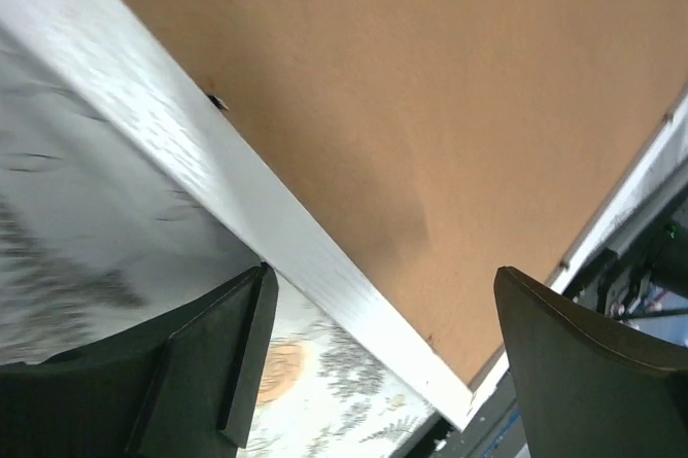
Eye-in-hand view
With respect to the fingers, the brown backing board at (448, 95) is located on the right.
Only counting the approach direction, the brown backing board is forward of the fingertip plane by 72 mm.
